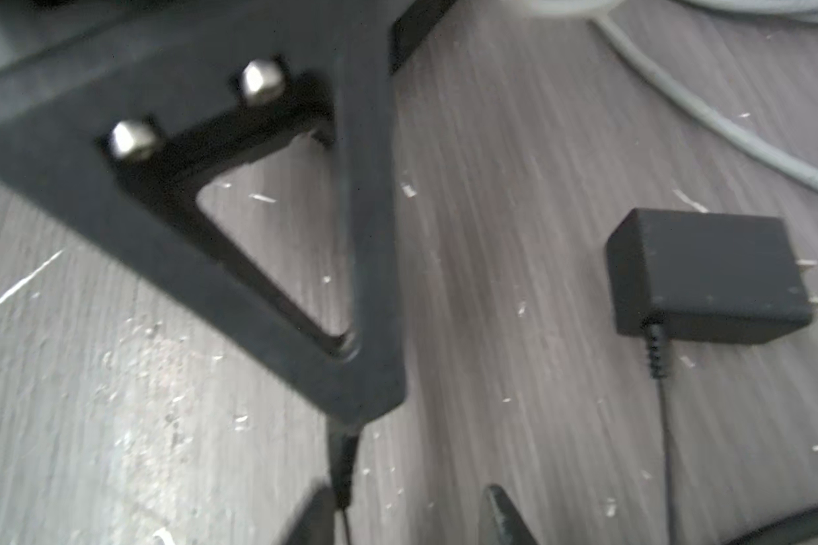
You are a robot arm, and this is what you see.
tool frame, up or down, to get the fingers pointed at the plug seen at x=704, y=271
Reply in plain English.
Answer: To aim directly at the plug seen at x=704, y=271, the end effector must shift, in its own frame, up.
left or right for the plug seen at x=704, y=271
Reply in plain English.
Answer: The lateral correction needed for the plug seen at x=704, y=271 is to the right.
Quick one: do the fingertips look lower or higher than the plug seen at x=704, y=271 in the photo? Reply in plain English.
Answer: The fingertips are lower in the photo.
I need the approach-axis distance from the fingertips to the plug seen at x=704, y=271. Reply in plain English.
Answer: Depth-wise, along the approach, the plug seen at x=704, y=271 lies in front of the fingers by 5.8 cm.
